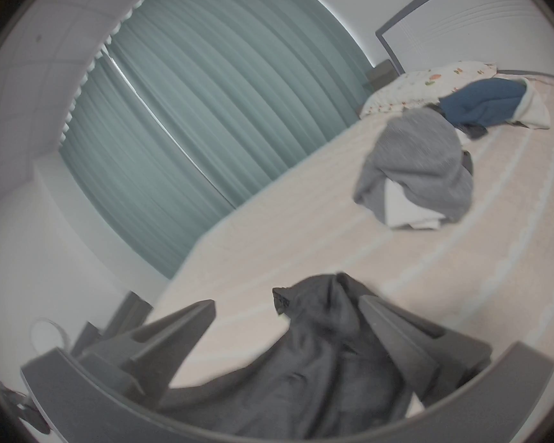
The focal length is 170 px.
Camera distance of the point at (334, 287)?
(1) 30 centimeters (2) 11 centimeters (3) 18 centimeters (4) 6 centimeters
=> 3
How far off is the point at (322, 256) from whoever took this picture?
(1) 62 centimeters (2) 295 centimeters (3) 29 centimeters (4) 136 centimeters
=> 3
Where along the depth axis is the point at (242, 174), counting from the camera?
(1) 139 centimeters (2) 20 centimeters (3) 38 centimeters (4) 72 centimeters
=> 1
